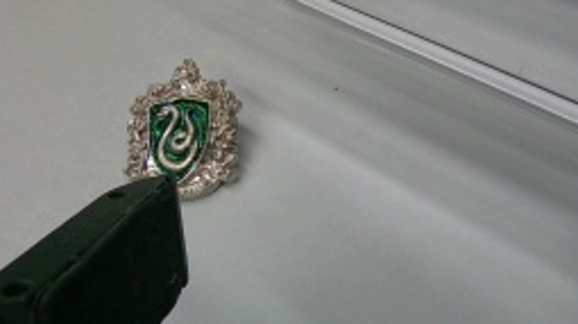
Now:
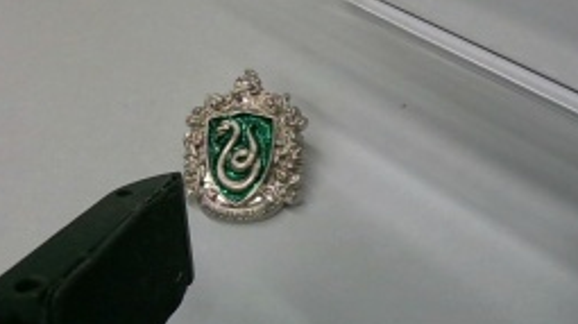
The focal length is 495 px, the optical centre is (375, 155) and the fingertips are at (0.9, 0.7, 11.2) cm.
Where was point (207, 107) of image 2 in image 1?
[149, 96]
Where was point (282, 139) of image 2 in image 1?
[217, 121]
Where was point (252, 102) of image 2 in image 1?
[190, 88]
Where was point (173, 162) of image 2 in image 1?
[121, 149]
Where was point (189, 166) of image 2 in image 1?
[133, 151]
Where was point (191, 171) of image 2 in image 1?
[135, 155]
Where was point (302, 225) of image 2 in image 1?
[240, 203]
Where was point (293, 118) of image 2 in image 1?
[228, 102]
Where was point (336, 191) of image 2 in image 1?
[271, 169]
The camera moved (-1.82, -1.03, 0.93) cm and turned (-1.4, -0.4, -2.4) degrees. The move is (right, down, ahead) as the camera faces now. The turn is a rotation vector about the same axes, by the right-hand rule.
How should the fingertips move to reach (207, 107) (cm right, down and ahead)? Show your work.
Match in image 1: (149, 96)
Lens distortion: small
Corrected for the turn = (149, 96) rotated by (1.4, 0.4, 2.4) degrees = (155, 75)
Disparity in x = 155 − 207 = -52 px
Pixels from centre = 155 − 375 = -220 px
Depth = (focal length × move right − pixels from centre × move ahead) / disparity = (495 × (-1.82) − (-220) × 0.93) / (-52) = (-900.9 − (-204.6)) / (-52) = -696.3 / (-52) = 13.4 cm
Right of the camera = (x − centre x) × depth / focal length = (207 − 375) × 13.4 / 495 = -4.5 cm
Down from the camera = (y − centre y) × depth / focal length = (107 − 155) × 13.4 / 495 = -1.3 cm
Offset = (right, down, depth) − fingertips = (-4.5, -1.3, 13.4) − (0.9, 0.7, 11.2) = (-5.4, -2.0, 2.2) cm
Between the fingers? no
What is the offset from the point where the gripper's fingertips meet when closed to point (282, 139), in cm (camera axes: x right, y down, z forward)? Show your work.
Match in image 1: (217, 121)
Lens distortion: small
Corrected for the turn = (217, 121) rotated by (1.4, 0.4, 2.4) degrees = (222, 102)
Disparity in x = 222 − 282 = -60 px
Pixels from centre = 222 − 375 = -153 px
Depth = (focal length × move right − pixels from centre × move ahead) / disparity = (495 × (-1.82) − (-153) × 0.93) / (-60) = (-900.9 − (-142.29)) / (-60) = -758.61 / (-60) = 12.6 cm
Right of the camera = (x − centre x) × depth / focal length = (282 − 375) × 12.6 / 495 = -2.4 cm
Down from the camera = (y − centre y) × depth / focal length = (139 − 155) × 12.6 / 495 = -0.4 cm
Offset = (right, down, depth) − fingertips = (-2.4, -0.4, 12.6) − (0.9, 0.7, 11.2) = (-3.3, -1.1, 1.4) cm
Between the fingers? no
